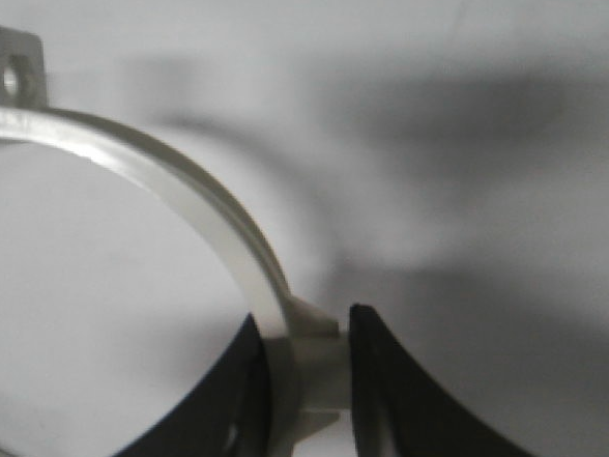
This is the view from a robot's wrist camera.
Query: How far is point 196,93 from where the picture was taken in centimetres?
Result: ~14.7 cm
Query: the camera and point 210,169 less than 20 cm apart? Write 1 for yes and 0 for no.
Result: 1
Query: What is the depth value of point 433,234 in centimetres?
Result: ~14.6 cm
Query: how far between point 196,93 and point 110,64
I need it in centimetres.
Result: ~2.7 cm
